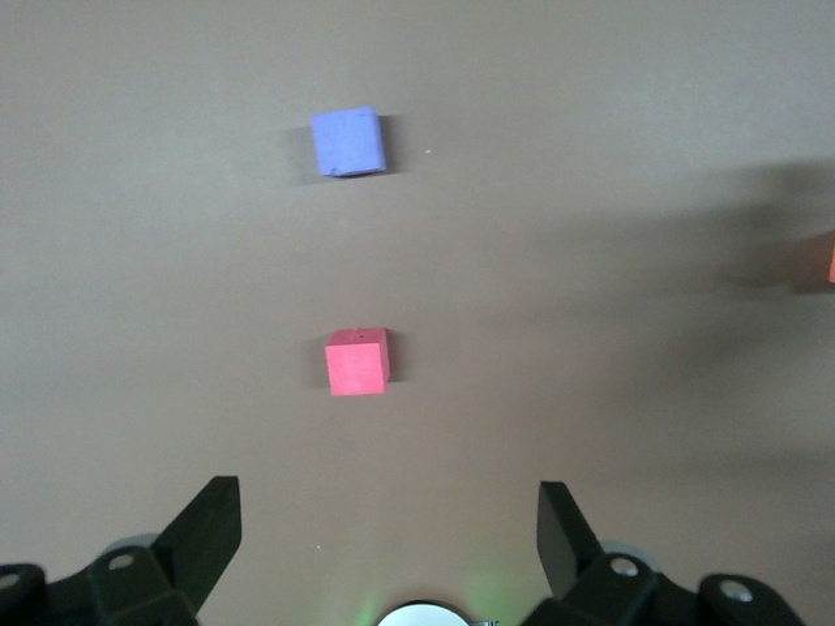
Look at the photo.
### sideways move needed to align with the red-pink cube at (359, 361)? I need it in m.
Estimate: 0.059 m to the left.

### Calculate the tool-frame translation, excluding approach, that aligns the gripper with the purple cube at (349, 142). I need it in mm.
The gripper should go 62 mm to the left and 206 mm up.

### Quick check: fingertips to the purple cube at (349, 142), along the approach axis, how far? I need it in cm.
Roughly 35.4 cm.

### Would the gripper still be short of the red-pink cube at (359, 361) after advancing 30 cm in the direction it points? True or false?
true

